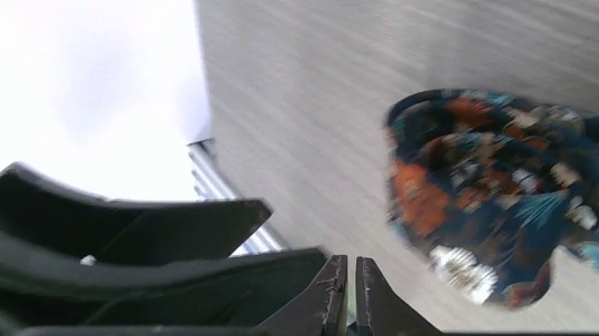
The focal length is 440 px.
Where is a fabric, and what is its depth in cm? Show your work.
Pixel: (501, 179)
Opposite edges: (543, 295), (559, 106)
Apparent span = √((559 − 543)² + (295 − 106)²) = 190 px
True span ≈ 7.4 cm
Depth = focal length × true span / apparent span = 440 × 7.4 / 190 = 17.1 cm
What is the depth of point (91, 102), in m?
0.466
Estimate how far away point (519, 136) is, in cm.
17.9
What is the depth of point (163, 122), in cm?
53.5
